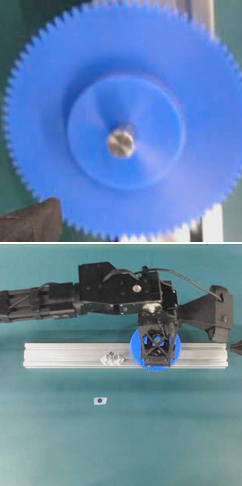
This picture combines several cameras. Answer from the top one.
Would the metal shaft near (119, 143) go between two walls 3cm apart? Yes
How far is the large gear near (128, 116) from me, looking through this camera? Depth: 24.8cm.
